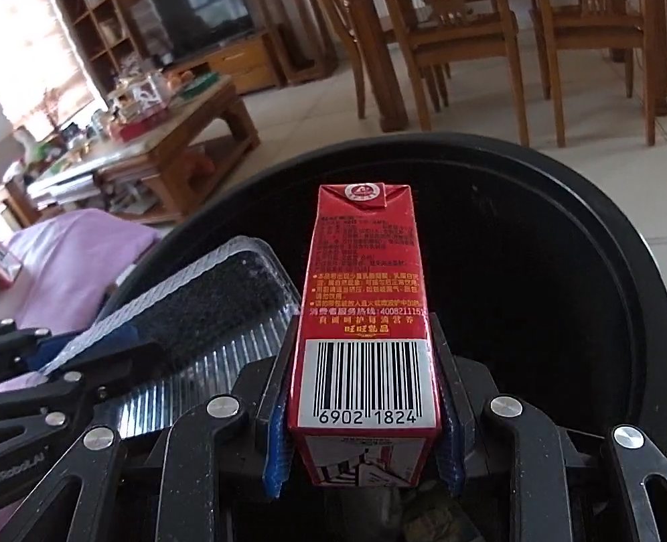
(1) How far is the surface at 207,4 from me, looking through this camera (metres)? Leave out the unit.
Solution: 2.88
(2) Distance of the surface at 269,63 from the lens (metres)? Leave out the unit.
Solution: 2.95
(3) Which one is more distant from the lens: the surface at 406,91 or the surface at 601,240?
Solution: surface at 406,91
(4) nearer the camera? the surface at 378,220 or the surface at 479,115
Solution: surface at 378,220
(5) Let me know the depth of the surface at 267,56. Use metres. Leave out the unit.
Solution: 2.91
